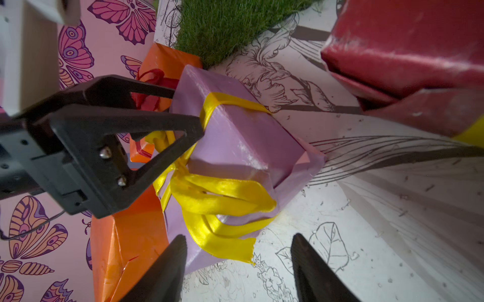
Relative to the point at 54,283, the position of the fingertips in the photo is higher.
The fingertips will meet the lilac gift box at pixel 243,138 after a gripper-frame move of 0 cm to the right, 5 cm up and 3 cm forward.
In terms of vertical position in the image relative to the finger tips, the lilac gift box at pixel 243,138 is further up.
